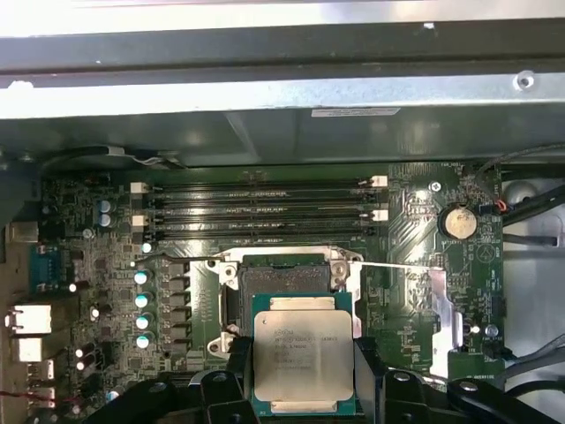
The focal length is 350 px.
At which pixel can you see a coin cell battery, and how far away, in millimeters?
[456,222], 221 millimeters

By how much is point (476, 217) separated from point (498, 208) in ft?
0.058

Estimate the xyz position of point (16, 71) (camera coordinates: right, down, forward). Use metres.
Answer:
(-0.061, -0.033, 0.080)

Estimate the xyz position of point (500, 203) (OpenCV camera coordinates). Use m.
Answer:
(0.131, -0.007, 0.208)

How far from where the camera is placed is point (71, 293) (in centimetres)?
22.6

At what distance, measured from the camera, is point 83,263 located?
0.232m

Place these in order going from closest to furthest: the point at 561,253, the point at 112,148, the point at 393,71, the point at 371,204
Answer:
the point at 393,71 < the point at 112,148 < the point at 371,204 < the point at 561,253

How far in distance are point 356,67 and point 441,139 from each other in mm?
107

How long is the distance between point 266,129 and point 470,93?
3.09 inches

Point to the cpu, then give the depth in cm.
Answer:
(303, 361), 15.0 cm

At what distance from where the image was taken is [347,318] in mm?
153

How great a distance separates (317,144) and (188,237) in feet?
0.350

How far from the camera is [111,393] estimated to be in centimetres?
22.9

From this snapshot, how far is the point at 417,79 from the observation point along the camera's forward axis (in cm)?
7.9

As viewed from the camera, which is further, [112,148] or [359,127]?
[112,148]

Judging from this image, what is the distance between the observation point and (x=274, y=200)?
0.227m

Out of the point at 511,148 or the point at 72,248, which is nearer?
the point at 511,148

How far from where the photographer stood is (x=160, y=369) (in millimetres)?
231

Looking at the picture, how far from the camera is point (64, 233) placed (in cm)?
23.2
